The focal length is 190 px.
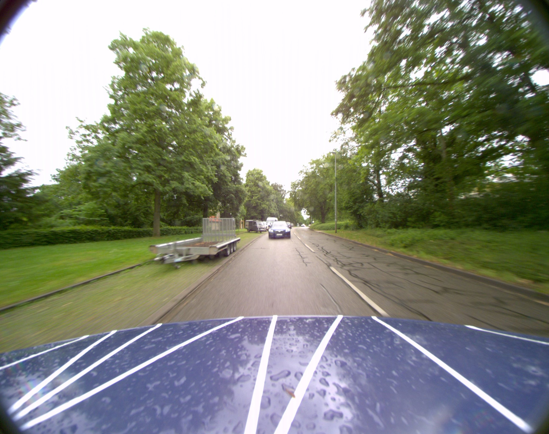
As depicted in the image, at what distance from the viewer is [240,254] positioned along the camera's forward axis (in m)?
9.48

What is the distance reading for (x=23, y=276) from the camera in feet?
16.0

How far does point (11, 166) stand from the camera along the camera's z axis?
36.5 ft

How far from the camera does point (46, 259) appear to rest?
23.6 feet

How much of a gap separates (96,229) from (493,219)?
26586 mm

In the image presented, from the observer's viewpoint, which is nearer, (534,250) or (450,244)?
(534,250)

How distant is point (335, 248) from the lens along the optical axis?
1094 centimetres

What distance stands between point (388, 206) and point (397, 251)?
6098 millimetres

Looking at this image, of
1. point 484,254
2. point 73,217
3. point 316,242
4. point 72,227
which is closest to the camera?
point 484,254

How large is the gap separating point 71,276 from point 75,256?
351cm

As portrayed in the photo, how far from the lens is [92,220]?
17.2 meters

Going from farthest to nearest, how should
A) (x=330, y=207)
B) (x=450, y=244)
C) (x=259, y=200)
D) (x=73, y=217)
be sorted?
(x=259, y=200) > (x=330, y=207) > (x=73, y=217) > (x=450, y=244)

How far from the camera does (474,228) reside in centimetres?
982

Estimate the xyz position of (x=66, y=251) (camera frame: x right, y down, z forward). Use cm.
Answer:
(-1011, 156, 932)

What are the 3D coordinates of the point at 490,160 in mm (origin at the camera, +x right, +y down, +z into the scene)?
(15866, -4313, 14253)

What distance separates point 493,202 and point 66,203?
36.2m

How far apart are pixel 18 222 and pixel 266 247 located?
17631 millimetres

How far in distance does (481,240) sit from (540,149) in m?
3.18

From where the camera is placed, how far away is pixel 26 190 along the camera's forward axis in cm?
1371

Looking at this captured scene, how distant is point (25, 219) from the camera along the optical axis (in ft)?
45.7

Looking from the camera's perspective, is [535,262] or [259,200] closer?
[535,262]

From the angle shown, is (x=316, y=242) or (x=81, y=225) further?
(x=81, y=225)

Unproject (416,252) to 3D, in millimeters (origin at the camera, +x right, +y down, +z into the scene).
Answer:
(5827, 1391, 7990)
